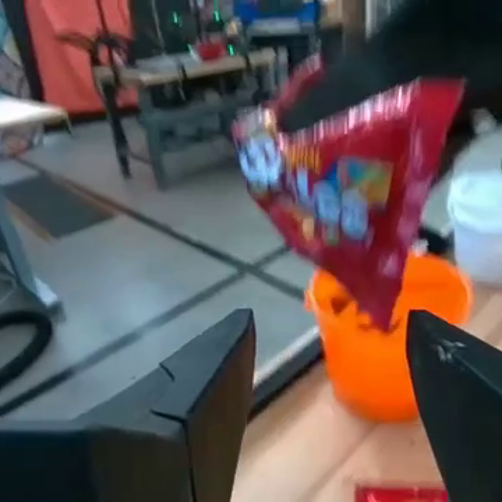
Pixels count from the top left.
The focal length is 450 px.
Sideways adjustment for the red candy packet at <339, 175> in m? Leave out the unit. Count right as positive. +0.002
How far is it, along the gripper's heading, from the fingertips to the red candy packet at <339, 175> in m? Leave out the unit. 0.024
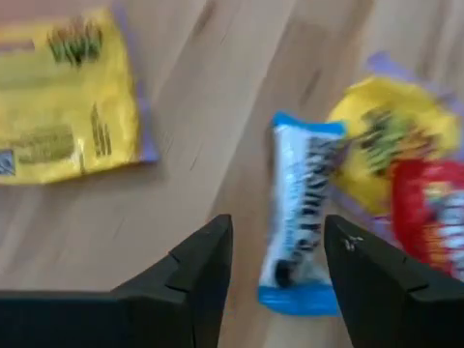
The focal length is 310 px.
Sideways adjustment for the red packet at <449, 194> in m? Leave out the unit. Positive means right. +0.078
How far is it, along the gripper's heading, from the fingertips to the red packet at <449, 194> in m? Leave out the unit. 0.033
